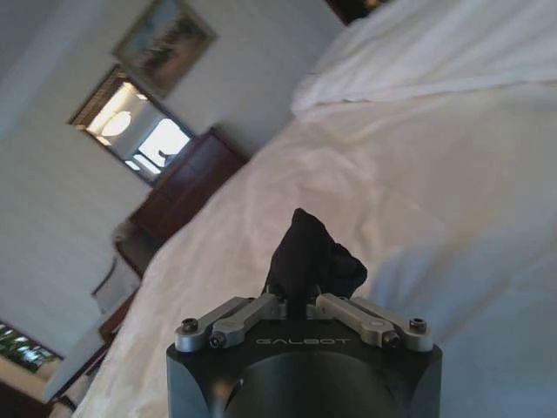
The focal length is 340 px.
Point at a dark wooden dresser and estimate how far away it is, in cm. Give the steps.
Pixel: (207, 161)
Opposite edges: (142, 229), (228, 140)
Size in pixels = sqrt((228 - 142)^2 + (229 - 140)^2) = 124 px
Real size ≈ 116.4 cm
Depth = focal length * real size / size in pixels = 340 * 116.4 / 124 = 319.2 cm
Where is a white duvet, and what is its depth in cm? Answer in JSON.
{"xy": [433, 186], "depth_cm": 35.5}
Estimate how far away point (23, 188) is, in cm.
343.9
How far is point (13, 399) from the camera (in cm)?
411.0
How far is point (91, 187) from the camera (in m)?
3.504
